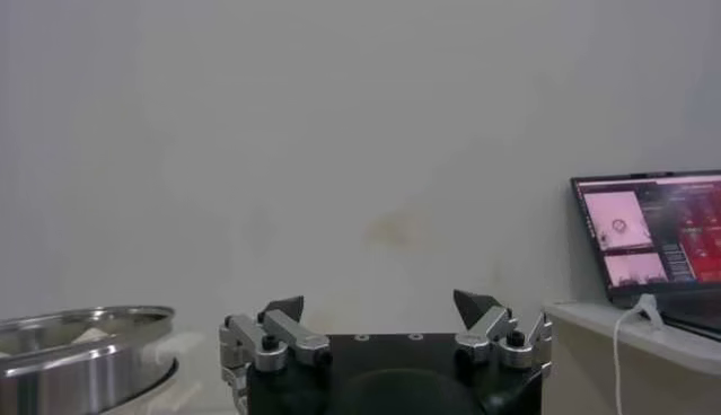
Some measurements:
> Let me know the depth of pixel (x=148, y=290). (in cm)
71.4 cm.
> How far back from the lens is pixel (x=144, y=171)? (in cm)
72.6 cm.
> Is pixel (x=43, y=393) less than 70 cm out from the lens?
Yes.
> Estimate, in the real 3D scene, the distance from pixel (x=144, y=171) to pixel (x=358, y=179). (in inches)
16.4 in.
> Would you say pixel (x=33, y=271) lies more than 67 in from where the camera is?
No.
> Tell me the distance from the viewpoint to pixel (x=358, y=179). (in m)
0.738 m.
